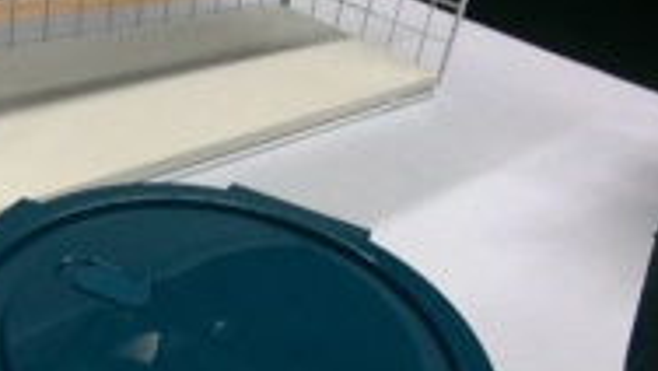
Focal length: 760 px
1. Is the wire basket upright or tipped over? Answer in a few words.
It is upright.
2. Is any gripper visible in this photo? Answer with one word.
No
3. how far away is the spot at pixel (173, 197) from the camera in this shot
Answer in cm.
About 23.6 cm.
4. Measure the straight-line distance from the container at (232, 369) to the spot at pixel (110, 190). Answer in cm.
About 8.1 cm.
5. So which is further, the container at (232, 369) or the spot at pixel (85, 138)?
The spot at pixel (85, 138).
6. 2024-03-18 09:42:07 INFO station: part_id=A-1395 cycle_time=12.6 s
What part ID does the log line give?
The part ID in the log line is A-1395.
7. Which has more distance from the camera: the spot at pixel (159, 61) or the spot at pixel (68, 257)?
The spot at pixel (159, 61).
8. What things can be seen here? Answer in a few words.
Round teal lid, wire basket, white surface
